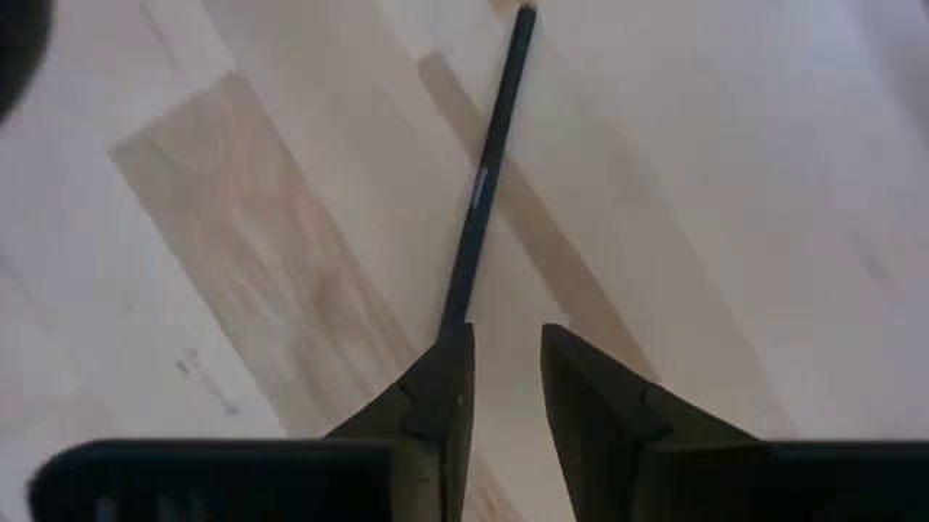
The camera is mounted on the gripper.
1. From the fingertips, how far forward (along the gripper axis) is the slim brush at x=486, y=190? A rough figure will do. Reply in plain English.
About 4 cm, forward only.
